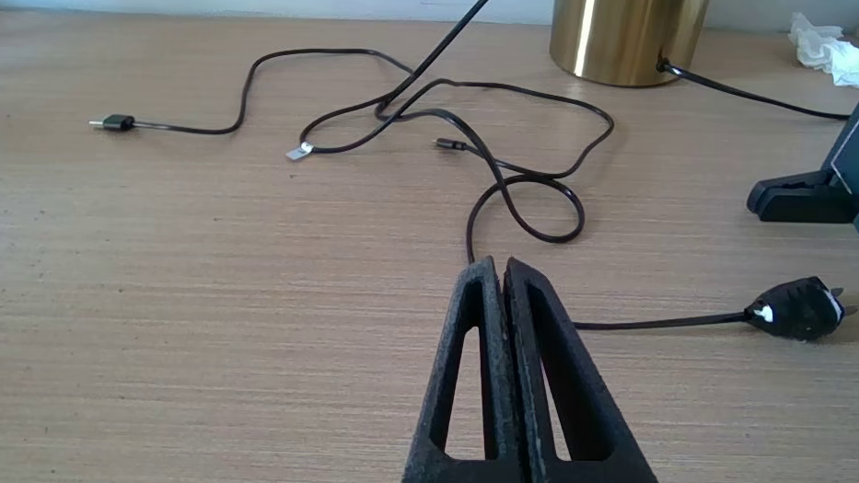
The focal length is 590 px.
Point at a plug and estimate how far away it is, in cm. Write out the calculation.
Position in the image: (798, 311)
Edges: (786, 284), (812, 340)
Apparent size = √((812 − 786)² + (340 − 284)²) = 62 px
True size ≈ 3.2 cm
Distance from the camera = focal length × true size / apparent size = 590 × 3.2 / 62 = 30.5 cm
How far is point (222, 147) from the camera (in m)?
0.42
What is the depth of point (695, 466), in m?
0.26
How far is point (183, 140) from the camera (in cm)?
42.5
